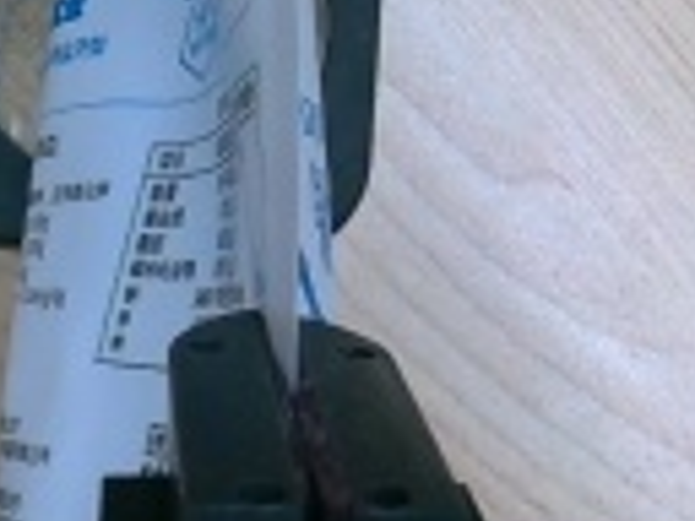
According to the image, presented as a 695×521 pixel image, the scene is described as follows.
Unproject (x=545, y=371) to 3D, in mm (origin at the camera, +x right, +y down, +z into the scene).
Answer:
(44, 26, 280)

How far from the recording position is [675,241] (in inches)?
11.43

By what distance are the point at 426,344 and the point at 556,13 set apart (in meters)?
0.082

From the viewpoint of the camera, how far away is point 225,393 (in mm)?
96

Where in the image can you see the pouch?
[133,214]

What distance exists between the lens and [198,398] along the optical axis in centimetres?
9.4

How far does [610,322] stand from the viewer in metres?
0.285

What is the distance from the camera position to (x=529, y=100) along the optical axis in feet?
0.935

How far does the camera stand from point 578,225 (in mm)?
285

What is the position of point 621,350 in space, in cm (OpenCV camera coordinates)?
(6.2, 2.1, 28.5)

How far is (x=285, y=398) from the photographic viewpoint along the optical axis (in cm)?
9.7

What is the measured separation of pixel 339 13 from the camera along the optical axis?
0.191m
